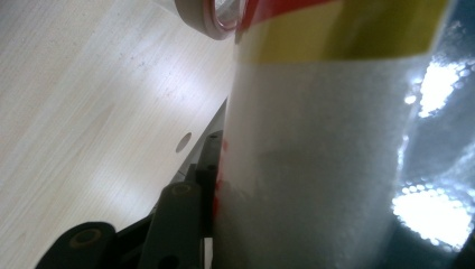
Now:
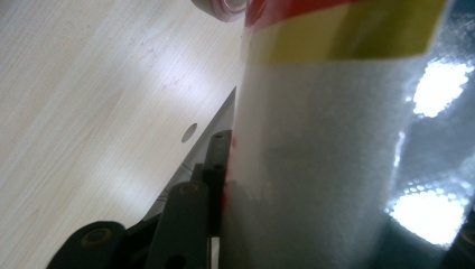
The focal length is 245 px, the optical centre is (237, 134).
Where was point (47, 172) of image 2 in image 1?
[34, 193]
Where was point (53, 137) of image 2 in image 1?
[39, 158]
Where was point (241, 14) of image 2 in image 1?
[233, 30]
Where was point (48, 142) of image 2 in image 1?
[34, 164]
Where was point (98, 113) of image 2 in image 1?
[87, 130]
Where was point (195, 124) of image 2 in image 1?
[189, 134]
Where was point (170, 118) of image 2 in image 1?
[164, 129]
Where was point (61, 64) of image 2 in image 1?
[45, 83]
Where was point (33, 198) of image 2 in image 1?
[19, 222]
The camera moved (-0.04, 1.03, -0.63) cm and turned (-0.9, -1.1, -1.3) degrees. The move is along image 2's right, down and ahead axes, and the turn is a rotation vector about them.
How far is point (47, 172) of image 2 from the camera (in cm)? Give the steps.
In image 1: (34, 193)
Lens distortion: small
Without the rotation = (34, 193) rotated by (0.9, 1.1, 1.3) degrees = (41, 184)
Parallax in y = 184 − 172 = 12 px
Pixels from centre = 184 − 134 = 50 px
Depth = (focal length × move down − pixels from centre × move ahead) ÷ parallax = (245 × 1.03 − 50 × (-0.63)) ÷ 12 = (252.35 − (-31.5)) ÷ 12 = 283.85 ÷ 12 = 23.7 cm
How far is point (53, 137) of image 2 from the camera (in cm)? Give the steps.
In image 1: (39, 158)
Lens distortion: small
Without the rotation = (39, 158) rotated by (0.9, 1.1, 1.3) degrees = (46, 149)
Parallax in y = 149 − 137 = 12 px
Pixels from centre = 149 − 134 = 15 px
Depth = (focal length × move down − pixels from centre × move ahead) ÷ parallax = (245 × 1.03 − 15 × (-0.63)) ÷ 12 = (252.35 − (-9.45)) ÷ 12 = 261.8 ÷ 12 = 21.8 cm
